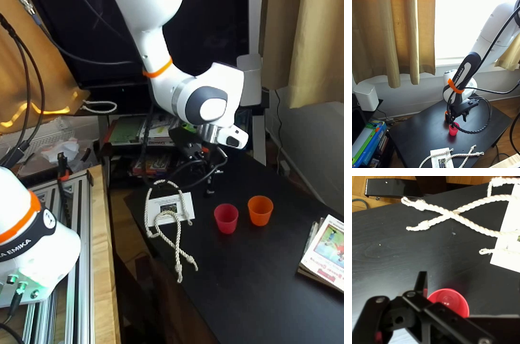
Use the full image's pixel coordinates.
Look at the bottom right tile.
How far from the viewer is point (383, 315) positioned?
9.6cm

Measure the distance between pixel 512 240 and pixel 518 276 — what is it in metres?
0.077

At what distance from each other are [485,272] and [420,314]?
291 millimetres

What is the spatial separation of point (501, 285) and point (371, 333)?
1.064ft

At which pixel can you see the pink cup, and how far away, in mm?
[451, 298], 358 mm

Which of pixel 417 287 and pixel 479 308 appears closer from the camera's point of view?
pixel 417 287

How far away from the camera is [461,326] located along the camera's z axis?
0.259 feet

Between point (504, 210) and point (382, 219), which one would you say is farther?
point (382, 219)

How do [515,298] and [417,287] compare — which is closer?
[417,287]

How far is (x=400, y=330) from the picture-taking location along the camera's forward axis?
1.244 ft

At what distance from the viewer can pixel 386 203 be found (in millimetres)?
911

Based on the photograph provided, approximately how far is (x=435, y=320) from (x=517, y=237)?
1.072 feet

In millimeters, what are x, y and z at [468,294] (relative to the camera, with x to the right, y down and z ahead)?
(71, 75, 365)

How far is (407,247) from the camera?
38.4cm

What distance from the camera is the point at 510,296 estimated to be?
0.355 m

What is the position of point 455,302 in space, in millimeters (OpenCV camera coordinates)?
(41, 87, 350)

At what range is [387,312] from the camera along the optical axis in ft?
0.334

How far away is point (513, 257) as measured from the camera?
35.3cm
